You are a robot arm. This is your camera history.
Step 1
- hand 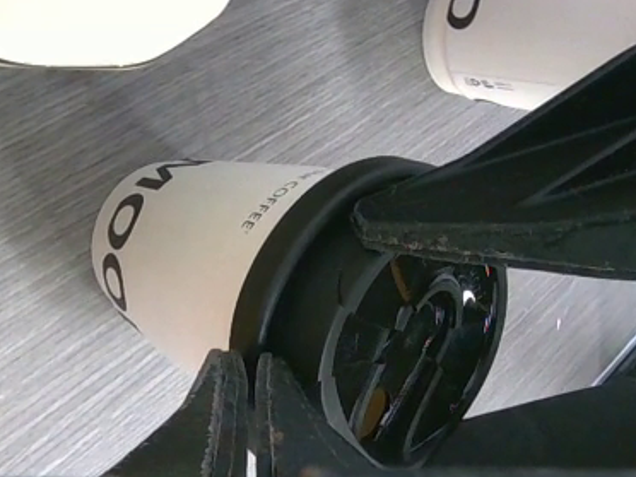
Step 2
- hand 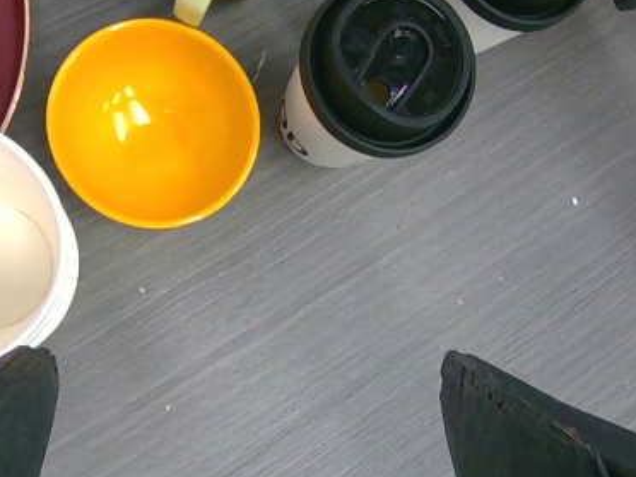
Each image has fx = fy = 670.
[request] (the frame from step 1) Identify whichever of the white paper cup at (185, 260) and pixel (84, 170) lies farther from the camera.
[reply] pixel (84, 170)
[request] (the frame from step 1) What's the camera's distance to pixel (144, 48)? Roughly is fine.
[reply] 11 centimeters
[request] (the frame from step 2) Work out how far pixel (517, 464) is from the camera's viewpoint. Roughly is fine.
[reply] 11 centimeters
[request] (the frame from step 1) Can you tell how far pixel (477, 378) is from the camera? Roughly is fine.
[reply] 19 centimeters
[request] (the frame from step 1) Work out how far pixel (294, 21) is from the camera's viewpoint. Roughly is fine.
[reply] 27 centimeters
